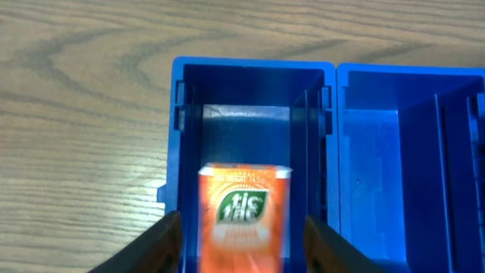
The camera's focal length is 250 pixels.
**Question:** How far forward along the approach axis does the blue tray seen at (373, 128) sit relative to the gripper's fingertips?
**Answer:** 141 mm from the fingertips.

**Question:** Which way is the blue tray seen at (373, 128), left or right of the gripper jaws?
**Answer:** It's right for the blue tray seen at (373, 128).

